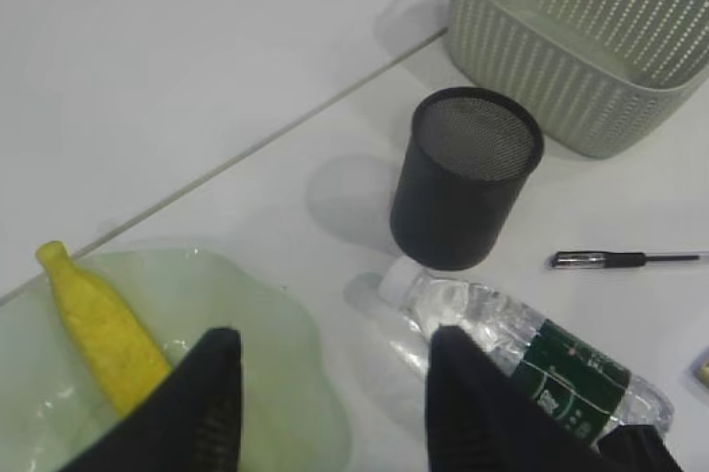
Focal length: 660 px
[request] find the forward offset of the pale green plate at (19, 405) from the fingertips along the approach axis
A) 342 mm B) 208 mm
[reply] B
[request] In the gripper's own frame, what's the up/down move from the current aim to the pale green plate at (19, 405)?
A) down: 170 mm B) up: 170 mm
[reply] A
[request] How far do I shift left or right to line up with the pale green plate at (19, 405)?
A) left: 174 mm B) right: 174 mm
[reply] A
